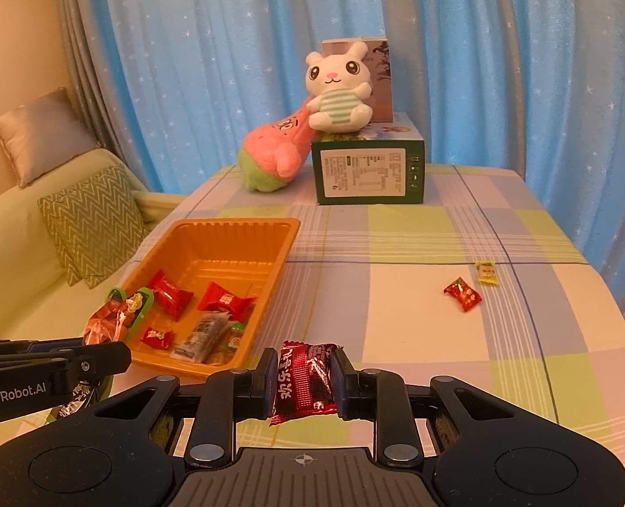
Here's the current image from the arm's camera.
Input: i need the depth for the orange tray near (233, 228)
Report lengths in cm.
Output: 49.8
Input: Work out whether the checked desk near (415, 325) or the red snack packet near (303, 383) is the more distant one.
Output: checked desk
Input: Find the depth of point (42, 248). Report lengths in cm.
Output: 99.9
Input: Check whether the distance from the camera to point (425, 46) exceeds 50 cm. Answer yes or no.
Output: yes
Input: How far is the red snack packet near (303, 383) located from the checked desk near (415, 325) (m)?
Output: 0.285
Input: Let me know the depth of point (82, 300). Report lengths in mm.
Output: 1000
